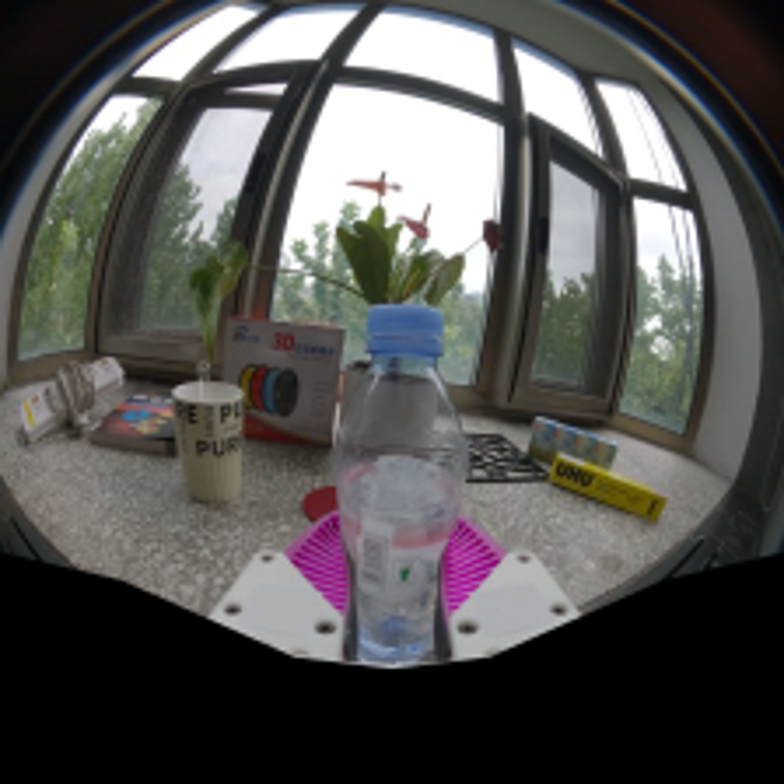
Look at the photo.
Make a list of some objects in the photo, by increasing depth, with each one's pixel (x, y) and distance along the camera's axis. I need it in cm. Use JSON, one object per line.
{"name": "white power strip", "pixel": [516, 603], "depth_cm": 6.8}
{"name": "white power strip", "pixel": [271, 600], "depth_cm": 6.9}
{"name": "white paper cup", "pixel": [208, 414], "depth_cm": 27.5}
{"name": "red round object", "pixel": [323, 502], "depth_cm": 36.2}
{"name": "green potted plant", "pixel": [215, 278], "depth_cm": 40.5}
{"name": "green potted plant", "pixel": [383, 274], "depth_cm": 43.9}
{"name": "yellow glue box", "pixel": [582, 477], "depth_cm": 45.6}
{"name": "red round object", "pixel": [257, 379], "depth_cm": 48.6}
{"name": "3D filament box", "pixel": [288, 372], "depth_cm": 49.2}
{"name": "black plastic grid", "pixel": [491, 460], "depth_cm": 57.6}
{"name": "small blue box", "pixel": [547, 439], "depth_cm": 59.7}

